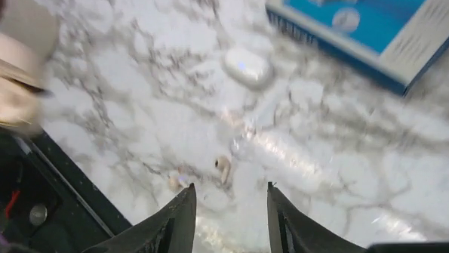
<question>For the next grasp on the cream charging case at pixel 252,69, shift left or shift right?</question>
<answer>Right.</answer>
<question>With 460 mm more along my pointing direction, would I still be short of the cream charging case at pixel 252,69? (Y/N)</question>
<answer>N.</answer>
